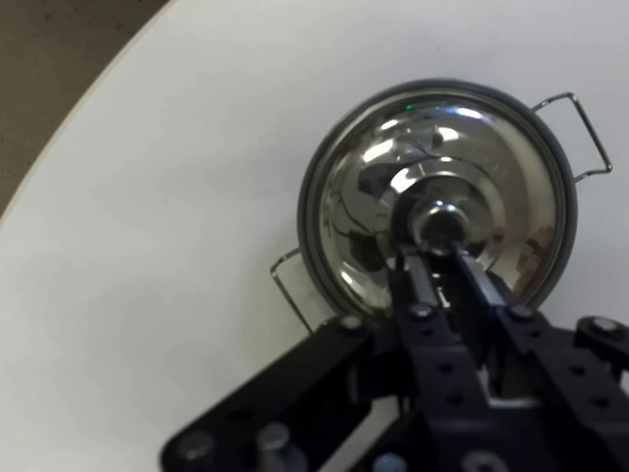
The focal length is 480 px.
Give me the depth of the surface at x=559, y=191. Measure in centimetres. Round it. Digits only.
17
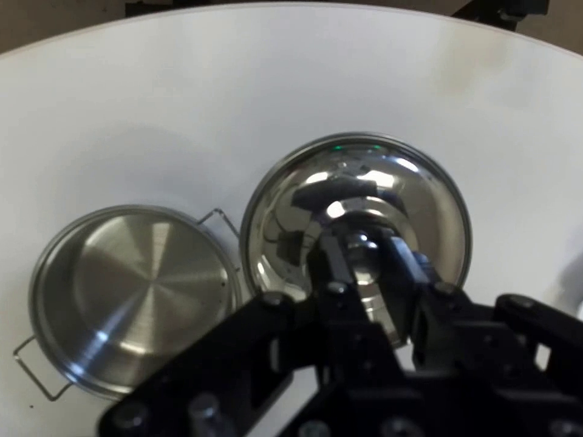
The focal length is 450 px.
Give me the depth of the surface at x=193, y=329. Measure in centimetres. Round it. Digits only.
24
